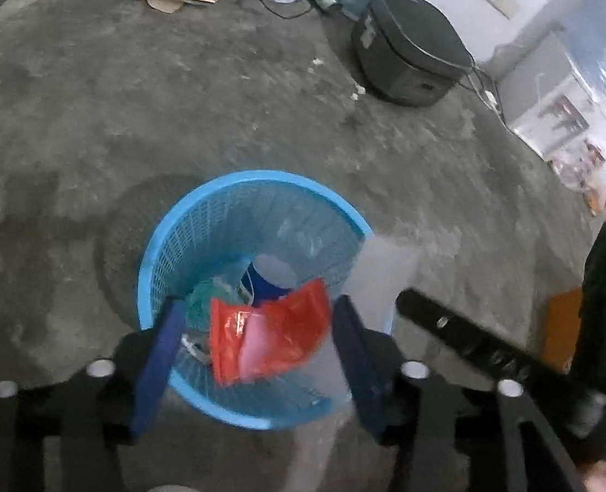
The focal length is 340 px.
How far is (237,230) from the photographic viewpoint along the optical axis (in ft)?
1.363

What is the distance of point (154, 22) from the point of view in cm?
59.7

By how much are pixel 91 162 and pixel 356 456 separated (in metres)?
0.679

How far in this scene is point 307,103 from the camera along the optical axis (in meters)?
0.666

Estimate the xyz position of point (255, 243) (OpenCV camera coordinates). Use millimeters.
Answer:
(-64, -3, 448)

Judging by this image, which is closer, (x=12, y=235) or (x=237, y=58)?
(x=12, y=235)

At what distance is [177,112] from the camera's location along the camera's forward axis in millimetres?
554

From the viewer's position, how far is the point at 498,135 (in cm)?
93.3

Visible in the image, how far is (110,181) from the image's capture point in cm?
47.8

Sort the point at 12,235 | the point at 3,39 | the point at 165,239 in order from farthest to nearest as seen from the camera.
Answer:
the point at 3,39 → the point at 12,235 → the point at 165,239

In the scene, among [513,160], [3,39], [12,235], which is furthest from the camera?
[513,160]

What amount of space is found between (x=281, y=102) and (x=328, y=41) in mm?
288

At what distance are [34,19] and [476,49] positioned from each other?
1418 millimetres

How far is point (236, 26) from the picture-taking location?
26.41 inches

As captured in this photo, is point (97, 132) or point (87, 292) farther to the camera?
point (97, 132)

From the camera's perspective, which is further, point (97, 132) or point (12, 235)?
point (97, 132)

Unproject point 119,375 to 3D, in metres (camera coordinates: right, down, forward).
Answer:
(-0.044, 0.033, 0.071)

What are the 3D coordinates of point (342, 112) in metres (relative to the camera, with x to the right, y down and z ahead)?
(0.092, -0.289, 0.693)

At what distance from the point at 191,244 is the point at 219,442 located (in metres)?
0.307

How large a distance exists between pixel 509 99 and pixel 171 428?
135.5 centimetres

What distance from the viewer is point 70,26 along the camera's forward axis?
0.518 metres

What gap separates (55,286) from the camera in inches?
15.93

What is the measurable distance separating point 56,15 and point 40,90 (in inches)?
11.01
